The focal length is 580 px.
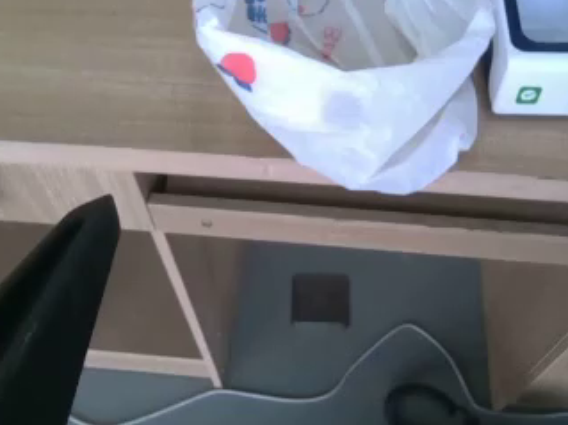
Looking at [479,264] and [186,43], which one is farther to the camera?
[479,264]

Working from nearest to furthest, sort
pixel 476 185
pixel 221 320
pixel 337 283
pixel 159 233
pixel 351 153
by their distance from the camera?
1. pixel 351 153
2. pixel 476 185
3. pixel 159 233
4. pixel 221 320
5. pixel 337 283

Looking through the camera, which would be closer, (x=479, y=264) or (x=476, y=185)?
(x=476, y=185)

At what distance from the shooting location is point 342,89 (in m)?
0.395

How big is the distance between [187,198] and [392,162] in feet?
0.749

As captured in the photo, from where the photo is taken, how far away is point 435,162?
44.2 cm

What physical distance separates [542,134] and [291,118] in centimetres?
22.2

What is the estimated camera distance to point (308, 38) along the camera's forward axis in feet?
1.794

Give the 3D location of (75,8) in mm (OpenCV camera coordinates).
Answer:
(-204, -200, 586)

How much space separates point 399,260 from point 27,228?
72.8cm

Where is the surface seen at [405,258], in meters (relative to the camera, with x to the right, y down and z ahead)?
(0.257, 0.100, 1.247)

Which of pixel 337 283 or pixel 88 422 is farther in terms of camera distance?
pixel 337 283

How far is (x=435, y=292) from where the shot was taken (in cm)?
119.3

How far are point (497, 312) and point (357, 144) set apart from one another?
777 millimetres

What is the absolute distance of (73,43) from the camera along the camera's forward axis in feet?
1.824

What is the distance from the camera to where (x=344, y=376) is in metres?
1.099

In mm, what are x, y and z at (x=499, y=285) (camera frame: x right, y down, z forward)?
(394, 135, 1070)

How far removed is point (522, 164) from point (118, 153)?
325 mm

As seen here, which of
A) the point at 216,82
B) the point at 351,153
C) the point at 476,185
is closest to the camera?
the point at 351,153

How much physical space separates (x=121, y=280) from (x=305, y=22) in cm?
67.7

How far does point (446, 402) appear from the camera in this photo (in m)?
1.057

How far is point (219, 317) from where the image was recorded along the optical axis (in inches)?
39.51

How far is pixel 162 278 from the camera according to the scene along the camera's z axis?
108.0cm
